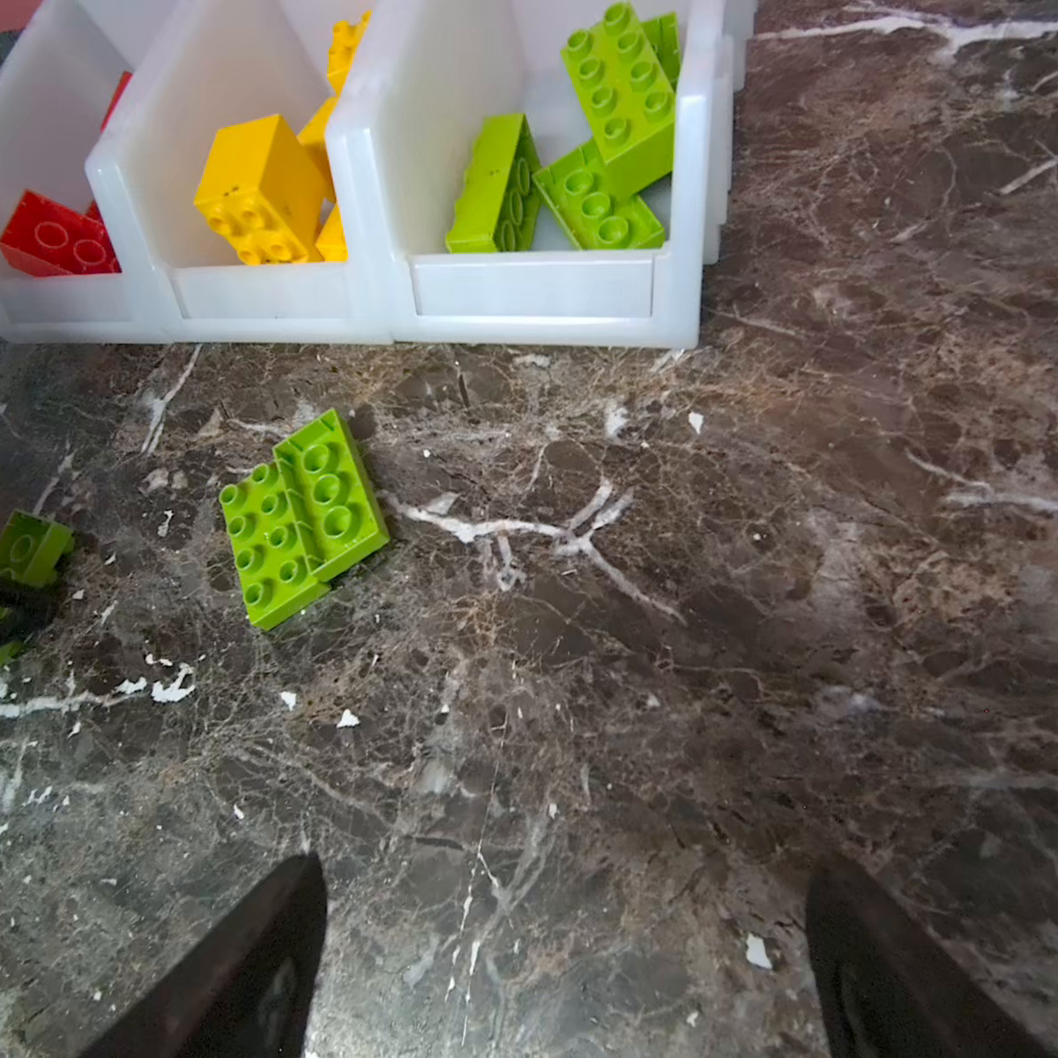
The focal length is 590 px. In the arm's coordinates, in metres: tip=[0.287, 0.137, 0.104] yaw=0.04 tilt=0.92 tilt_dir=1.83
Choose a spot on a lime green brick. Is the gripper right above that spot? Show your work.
Lime green brick: at (305, 519)
Going straight down, the gripper lands at: (641, 859)
Error right in the image ≈ -0.127 m
Error up in the image ≈ 0.116 m
Image right, in the arm's axes = (cos(yaw), sin(yaw)) = (cos(0.04), sin(0.04)) = (0.999, 0.040)
Image up, in the arm's axes = (-sin(yaw), cos(yaw)) = (-0.040, 0.999)
Move = error right × image right + error up × image up = -0.127 × (0.999, 0.040) + 0.116 × (-0.040, 0.999) = (-0.132, 0.111) m
New position = tip + move = (0.287, 0.137) + (-0.132, 0.111) = (0.155, 0.248) m
Length of the move = √((-0.132)² + 0.111²) = 0.172 m
Lined up (within 0.02 m)? 0.172 ≥ 0.02, so no
